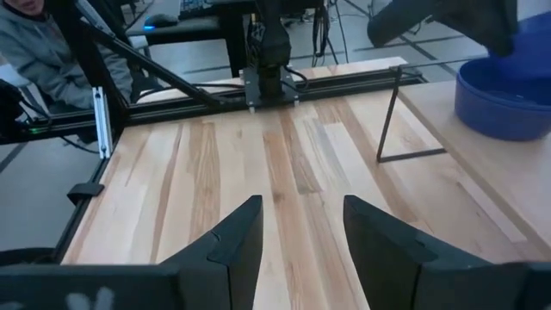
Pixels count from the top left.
Prompt: In the tool frame, what's the up-or-down component of the offset to the blue bowl at x=502, y=103 from the tool axis?
Response: up 0.006 m

Prompt: In order to align with the blue bowl at x=502, y=103, should the arm translate left or right?
Response: right

